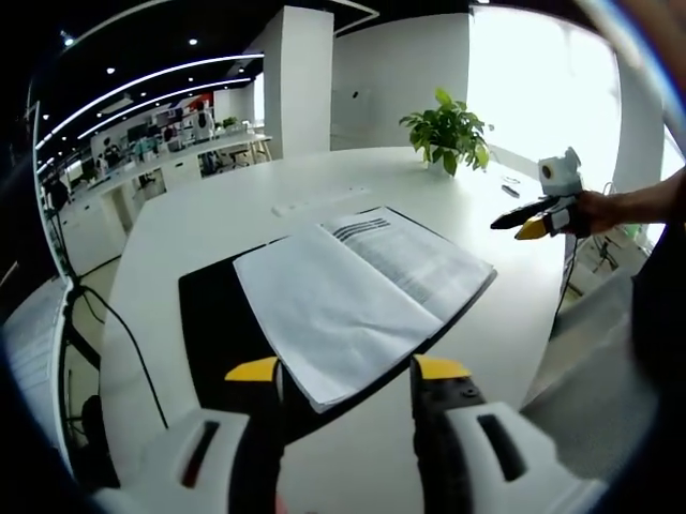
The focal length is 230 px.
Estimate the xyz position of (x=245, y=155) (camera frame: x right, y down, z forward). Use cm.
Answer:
(-183.5, -184.8, 356.4)

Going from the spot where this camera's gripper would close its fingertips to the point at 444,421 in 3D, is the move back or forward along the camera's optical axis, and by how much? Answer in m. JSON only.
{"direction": "back", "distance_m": 0.062}

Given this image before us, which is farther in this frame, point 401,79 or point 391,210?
point 401,79

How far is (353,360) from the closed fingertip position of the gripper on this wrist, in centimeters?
12.7

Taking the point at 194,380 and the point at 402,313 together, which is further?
the point at 402,313

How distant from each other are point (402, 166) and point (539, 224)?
80.0 cm

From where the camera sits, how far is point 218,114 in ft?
16.57

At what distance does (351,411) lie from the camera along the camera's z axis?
185 mm

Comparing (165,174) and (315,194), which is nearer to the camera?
(315,194)

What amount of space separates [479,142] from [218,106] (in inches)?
281.93

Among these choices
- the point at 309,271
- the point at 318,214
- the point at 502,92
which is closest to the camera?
the point at 309,271

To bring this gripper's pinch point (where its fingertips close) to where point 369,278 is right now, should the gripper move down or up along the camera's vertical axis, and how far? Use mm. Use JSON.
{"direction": "up", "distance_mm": 26}

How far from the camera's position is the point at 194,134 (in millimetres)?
3181

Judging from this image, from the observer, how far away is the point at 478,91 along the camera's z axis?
1.63 m

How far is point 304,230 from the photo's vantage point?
44.4cm

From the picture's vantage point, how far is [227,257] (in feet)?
1.23

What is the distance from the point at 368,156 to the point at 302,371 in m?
1.06

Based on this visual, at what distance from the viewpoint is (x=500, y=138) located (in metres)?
1.73

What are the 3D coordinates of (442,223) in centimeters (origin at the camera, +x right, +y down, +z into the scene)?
(22.9, -7.9, 50.1)

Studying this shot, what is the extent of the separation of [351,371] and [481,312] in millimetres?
210

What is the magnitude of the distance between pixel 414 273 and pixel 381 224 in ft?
0.53

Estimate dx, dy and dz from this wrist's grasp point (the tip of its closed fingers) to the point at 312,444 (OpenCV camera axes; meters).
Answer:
(-0.035, 0.117, 0.038)

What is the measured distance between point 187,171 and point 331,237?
2145 mm

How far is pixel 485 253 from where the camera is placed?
40.5cm

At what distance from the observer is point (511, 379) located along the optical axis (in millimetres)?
192

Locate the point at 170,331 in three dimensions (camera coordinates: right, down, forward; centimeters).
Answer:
(-24.9, 10.7, 23.7)

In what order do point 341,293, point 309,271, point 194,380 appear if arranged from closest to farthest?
point 194,380 < point 341,293 < point 309,271
